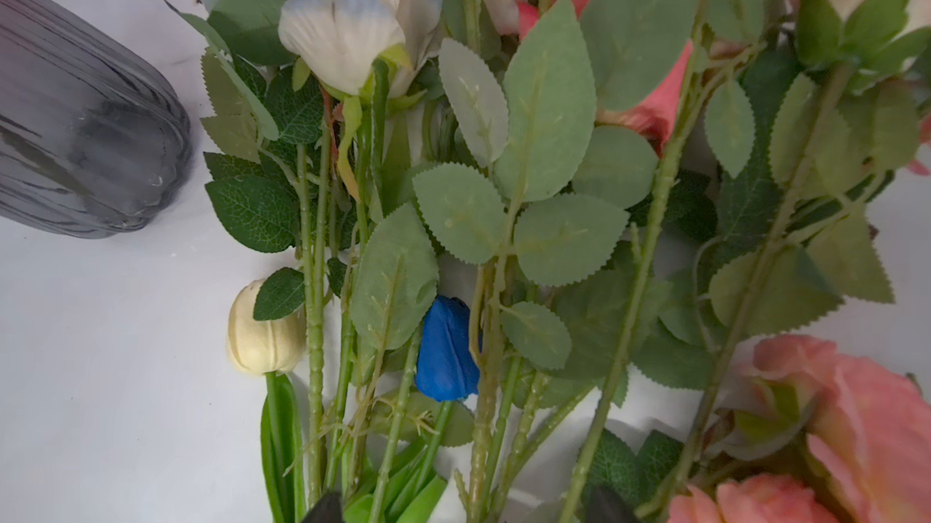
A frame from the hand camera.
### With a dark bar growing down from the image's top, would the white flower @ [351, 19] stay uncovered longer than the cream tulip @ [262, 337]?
no

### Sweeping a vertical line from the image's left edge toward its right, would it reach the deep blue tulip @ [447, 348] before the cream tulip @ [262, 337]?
no

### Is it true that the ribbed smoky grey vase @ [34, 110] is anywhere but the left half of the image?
no

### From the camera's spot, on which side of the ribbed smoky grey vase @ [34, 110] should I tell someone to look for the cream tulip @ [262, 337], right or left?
right

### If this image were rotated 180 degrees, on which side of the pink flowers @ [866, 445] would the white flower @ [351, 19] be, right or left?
right

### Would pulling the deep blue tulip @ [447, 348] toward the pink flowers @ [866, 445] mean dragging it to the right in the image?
yes

